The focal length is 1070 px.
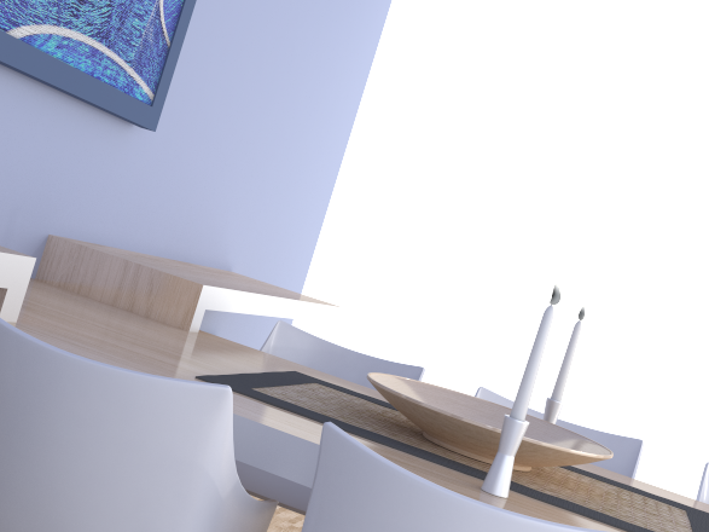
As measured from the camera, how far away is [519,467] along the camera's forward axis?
201 centimetres

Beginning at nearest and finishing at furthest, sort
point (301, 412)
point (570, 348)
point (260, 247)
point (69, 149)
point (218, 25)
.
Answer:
point (301, 412)
point (570, 348)
point (69, 149)
point (218, 25)
point (260, 247)

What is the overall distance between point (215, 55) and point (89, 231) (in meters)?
0.76

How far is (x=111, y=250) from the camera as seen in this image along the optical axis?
116 inches

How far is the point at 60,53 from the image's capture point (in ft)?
8.20

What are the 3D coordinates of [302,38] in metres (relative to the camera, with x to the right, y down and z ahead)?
(-0.20, -0.86, 4.03)

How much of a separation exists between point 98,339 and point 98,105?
2.85 ft

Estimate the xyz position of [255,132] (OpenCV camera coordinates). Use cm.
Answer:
(-36, -48, 387)

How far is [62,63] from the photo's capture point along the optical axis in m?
2.51

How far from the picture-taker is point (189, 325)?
2.68 m

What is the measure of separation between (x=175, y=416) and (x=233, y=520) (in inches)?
9.4

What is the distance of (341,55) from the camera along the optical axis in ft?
14.7

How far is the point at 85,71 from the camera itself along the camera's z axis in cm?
261

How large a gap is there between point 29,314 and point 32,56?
2.13 ft

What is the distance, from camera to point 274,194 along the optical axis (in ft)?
13.9

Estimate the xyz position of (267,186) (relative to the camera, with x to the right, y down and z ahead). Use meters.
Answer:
(-0.34, -0.31, 4.14)

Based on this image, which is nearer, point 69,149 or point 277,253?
point 69,149

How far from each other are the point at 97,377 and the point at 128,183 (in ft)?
5.76

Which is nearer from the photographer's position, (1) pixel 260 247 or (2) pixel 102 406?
(2) pixel 102 406

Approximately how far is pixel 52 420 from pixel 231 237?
2.51 meters

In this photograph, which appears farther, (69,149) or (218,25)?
(218,25)

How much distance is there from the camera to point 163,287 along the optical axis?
106 inches

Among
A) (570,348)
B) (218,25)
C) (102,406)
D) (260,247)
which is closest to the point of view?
(102,406)
